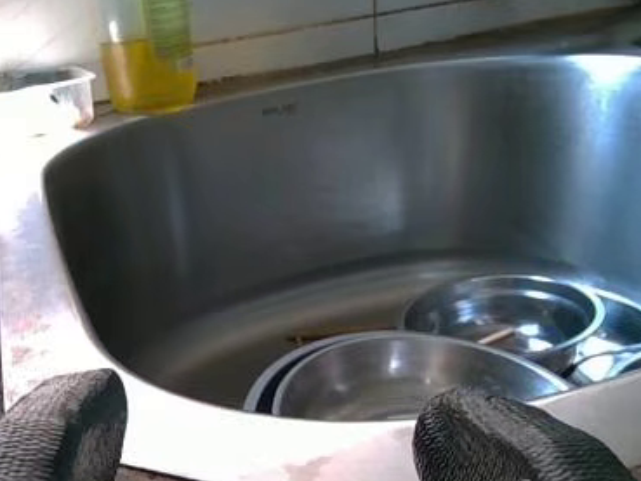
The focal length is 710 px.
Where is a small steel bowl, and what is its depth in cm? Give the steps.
Pixel: (551, 315)
Endpoints: (430, 290), (592, 336)
Span in pixels = √((592 - 430)² + (336 - 290)²) = 168 px
Real span ≈ 12.4 cm
Depth = focal length × real span / span in pixels = 710 × 12.4 / 168 = 52.4 cm
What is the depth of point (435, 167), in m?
0.610
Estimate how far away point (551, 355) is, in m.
0.483
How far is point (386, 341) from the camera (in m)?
0.444
